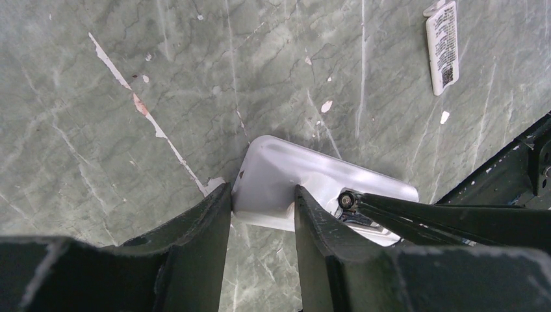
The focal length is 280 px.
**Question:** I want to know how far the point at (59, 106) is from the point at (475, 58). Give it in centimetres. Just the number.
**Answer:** 25.4

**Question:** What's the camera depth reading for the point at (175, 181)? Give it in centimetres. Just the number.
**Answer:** 14.3

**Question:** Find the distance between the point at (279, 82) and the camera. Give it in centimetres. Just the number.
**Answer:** 14.8

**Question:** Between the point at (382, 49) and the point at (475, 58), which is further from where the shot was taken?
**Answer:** point at (475, 58)

